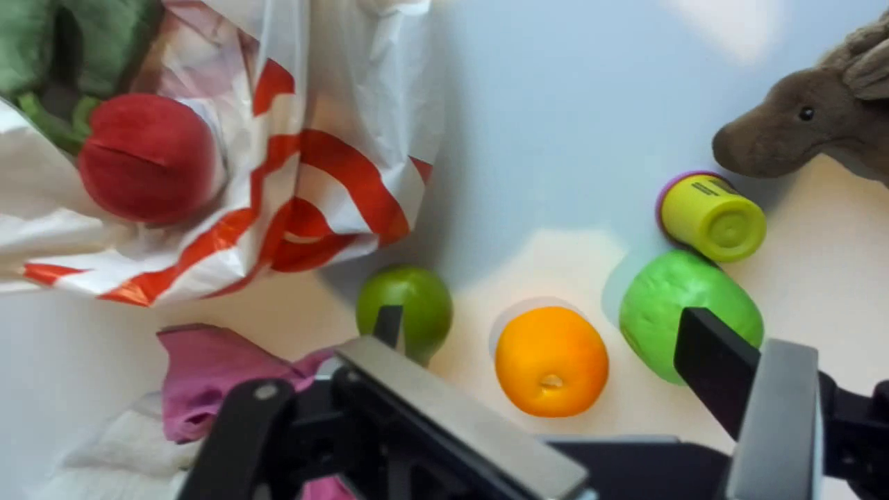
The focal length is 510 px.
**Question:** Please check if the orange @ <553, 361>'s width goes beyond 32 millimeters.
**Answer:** Yes.

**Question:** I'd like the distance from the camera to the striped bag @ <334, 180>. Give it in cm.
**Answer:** It's 30.9 centimeters away.

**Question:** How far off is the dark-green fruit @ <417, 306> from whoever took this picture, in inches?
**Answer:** Looks like 12.7 inches.

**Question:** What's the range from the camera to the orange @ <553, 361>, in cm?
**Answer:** 32.7 centimeters.

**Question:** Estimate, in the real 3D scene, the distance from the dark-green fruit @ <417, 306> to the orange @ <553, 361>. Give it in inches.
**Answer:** I get 3.7 inches.

